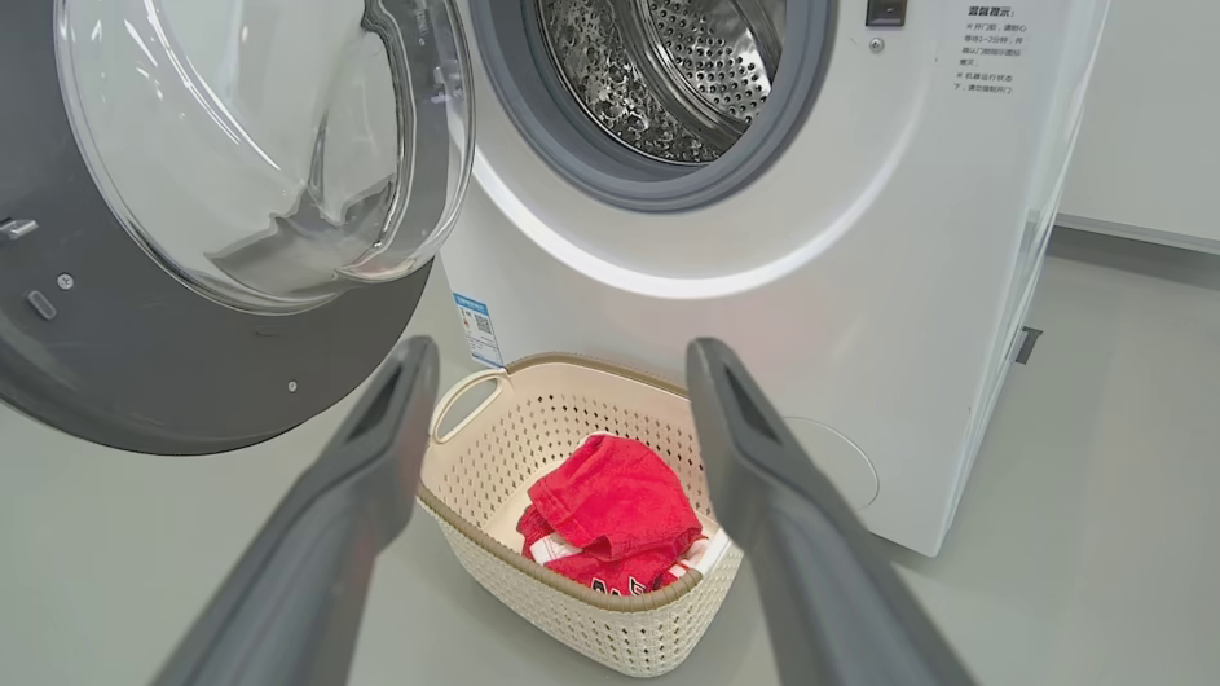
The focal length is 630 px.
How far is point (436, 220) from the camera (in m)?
0.47
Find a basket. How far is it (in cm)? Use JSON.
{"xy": [568, 398], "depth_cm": 64.6}
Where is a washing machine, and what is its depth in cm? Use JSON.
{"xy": [677, 77], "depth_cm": 50.8}
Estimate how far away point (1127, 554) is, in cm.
52.0
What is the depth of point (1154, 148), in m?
0.72
